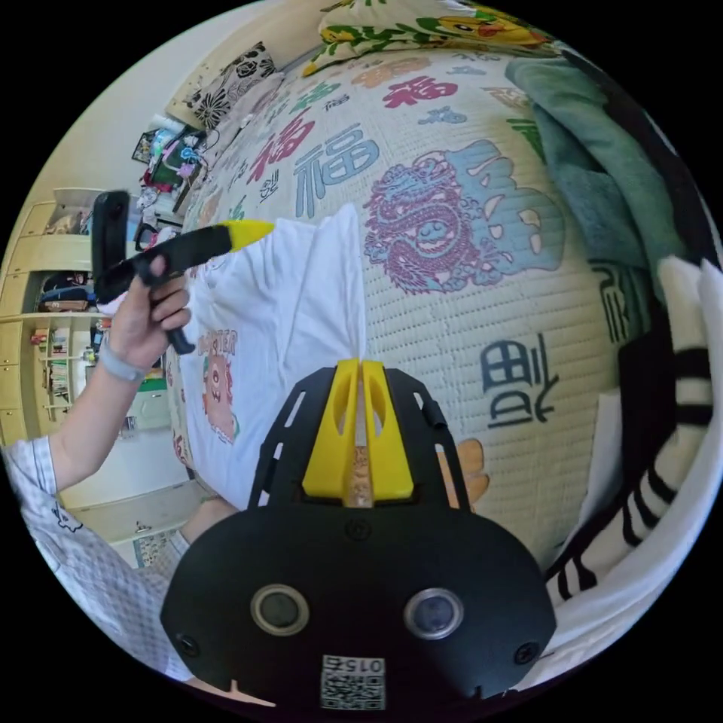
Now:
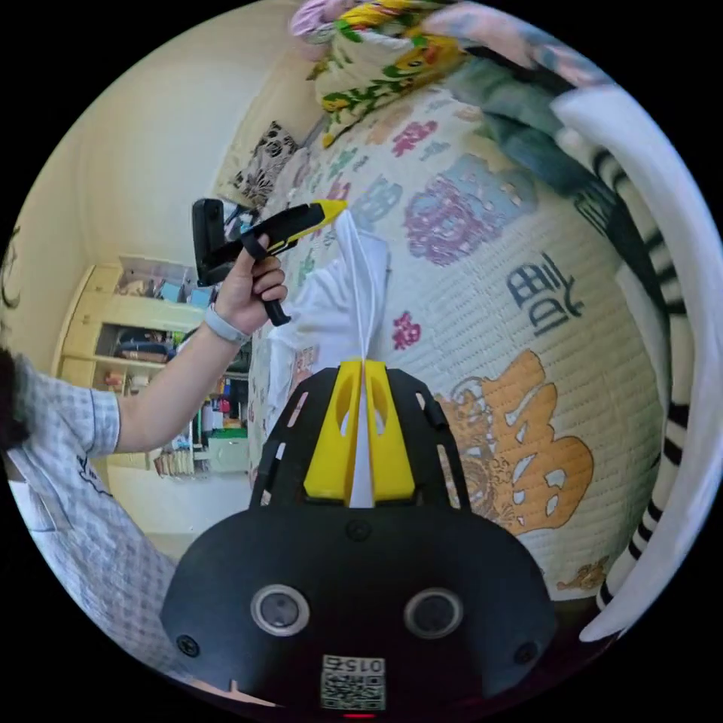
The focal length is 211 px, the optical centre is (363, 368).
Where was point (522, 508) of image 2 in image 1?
hidden
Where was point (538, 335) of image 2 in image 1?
[491, 427]
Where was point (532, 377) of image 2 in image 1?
[469, 465]
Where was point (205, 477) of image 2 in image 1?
[132, 436]
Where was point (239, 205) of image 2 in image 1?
[187, 126]
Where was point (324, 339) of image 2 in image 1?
[243, 327]
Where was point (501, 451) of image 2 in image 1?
hidden
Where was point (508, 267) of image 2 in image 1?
[490, 334]
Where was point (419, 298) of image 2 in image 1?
[363, 325]
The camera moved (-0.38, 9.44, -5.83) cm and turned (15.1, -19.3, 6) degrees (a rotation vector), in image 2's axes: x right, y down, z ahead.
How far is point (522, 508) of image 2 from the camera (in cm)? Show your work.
Same point in image 1: hidden, so can't triangulate
Estimated depth: about 13.4 cm
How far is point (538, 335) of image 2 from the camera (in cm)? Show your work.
Same point in image 1: (491, 427)
Lens distortion: too large to triangulate
Estimated depth: about 14.7 cm
